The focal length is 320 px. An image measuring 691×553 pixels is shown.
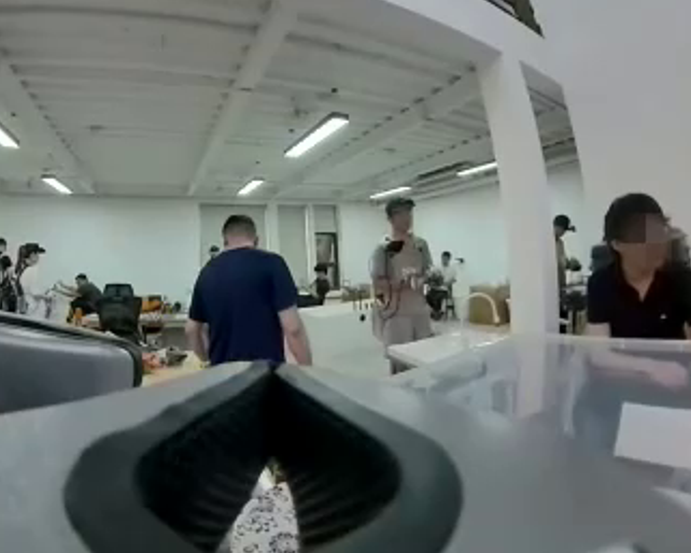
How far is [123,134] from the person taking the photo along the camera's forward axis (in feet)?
9.137

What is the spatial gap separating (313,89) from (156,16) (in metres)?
1.525

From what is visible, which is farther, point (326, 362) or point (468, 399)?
point (326, 362)

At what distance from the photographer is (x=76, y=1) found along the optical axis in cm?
99.1

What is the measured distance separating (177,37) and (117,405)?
2418 mm

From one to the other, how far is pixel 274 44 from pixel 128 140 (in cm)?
246.8

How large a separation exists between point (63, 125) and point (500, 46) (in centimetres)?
408.2

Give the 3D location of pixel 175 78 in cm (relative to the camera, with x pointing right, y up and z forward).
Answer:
(-131.3, 155.3, 201.3)

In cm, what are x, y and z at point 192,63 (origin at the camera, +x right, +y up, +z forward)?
(-109.4, 157.0, 188.3)

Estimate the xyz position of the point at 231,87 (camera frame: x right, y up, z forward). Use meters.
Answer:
(-0.889, 1.531, 2.220)

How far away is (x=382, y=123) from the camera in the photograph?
3.578 m

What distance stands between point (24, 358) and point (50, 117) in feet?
12.158

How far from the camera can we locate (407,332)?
2649 millimetres

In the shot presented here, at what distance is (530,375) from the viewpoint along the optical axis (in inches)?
23.66

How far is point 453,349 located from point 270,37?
2.186 metres

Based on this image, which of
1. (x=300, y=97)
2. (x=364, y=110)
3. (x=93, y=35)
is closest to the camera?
(x=93, y=35)

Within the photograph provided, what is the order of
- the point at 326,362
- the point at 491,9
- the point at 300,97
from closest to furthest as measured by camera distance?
the point at 491,9 < the point at 300,97 < the point at 326,362

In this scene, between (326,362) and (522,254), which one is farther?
(326,362)

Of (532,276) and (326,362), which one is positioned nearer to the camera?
(532,276)

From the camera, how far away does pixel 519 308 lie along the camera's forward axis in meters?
2.109

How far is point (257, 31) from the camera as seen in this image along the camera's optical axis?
1.671m

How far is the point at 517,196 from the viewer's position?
2047mm

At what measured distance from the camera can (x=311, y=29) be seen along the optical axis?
1.787 m
